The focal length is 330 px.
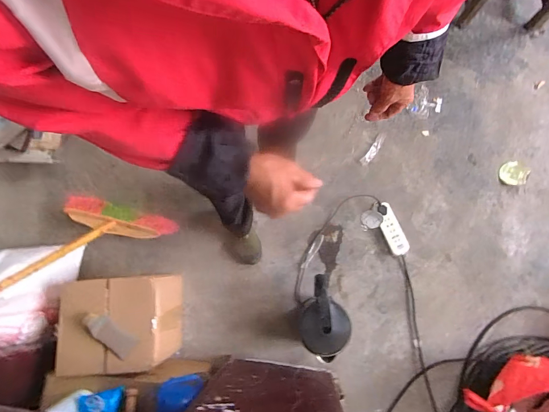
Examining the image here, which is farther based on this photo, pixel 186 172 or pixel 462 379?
pixel 462 379

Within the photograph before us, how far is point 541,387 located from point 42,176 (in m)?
1.741

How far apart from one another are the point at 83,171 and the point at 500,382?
1533mm

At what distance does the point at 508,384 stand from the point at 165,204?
3.966 ft

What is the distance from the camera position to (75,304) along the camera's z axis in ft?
3.096

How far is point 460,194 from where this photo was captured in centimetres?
112.9

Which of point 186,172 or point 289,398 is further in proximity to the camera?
point 289,398

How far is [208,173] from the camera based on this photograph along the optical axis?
37.2 cm

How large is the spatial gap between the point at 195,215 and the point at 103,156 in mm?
422

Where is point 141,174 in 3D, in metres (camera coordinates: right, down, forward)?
(-0.497, -0.117, 1.268)

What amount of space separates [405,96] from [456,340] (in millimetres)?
935

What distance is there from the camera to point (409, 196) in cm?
115.7

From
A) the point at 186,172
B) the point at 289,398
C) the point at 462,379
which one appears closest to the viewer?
the point at 186,172

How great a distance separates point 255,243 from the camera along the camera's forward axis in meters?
1.161

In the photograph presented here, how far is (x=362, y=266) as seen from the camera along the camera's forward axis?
113.5 cm

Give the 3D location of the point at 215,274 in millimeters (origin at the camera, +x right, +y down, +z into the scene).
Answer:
(-208, 245, 1182)

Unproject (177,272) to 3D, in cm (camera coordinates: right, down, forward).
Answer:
(-33.6, 23.2, 116.8)

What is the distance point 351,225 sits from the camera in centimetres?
115.9

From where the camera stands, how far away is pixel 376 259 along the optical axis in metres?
1.130

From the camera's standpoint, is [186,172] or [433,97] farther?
[433,97]

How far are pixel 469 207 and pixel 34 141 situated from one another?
1556 millimetres

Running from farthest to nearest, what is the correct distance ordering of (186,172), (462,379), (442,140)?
(442,140), (462,379), (186,172)

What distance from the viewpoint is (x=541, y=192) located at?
1.109 metres
